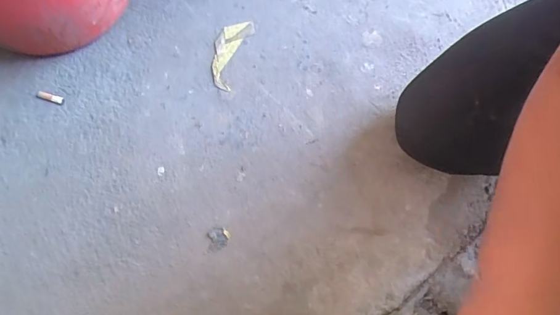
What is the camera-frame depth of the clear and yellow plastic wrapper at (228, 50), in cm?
64.3
